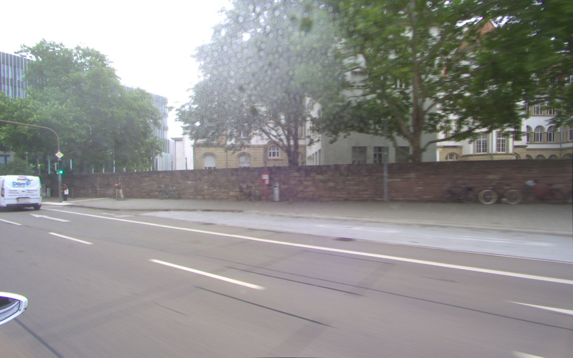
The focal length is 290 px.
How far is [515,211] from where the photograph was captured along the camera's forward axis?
12131mm

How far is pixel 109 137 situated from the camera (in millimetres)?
30172

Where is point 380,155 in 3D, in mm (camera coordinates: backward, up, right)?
(-30338, 2871, 9721)

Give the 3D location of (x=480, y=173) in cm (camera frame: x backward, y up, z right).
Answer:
(-1548, 58, 1022)

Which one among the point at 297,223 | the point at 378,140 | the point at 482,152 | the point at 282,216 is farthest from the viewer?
the point at 482,152

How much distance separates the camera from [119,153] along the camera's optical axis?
37.1m

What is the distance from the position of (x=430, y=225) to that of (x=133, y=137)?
3249 cm

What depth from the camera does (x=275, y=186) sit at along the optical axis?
62.2 feet

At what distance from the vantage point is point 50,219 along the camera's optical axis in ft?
41.5

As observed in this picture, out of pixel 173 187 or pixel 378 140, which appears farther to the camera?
pixel 378 140

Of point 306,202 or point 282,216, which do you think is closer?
point 282,216

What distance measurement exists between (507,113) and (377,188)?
25.4ft

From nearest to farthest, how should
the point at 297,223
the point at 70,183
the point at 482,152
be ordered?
the point at 297,223, the point at 70,183, the point at 482,152

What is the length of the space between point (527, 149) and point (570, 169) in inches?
1628

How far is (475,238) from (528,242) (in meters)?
1.18

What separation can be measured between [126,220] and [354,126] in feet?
44.5

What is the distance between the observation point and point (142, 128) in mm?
31114

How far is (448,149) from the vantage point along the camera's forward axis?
4286 centimetres

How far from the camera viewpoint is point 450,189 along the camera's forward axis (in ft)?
51.1

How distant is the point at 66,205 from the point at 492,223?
24.6 meters

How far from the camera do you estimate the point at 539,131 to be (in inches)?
1886

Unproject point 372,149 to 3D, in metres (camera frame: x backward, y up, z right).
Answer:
(-26.65, 3.05, 7.79)

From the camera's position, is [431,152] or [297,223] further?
[431,152]
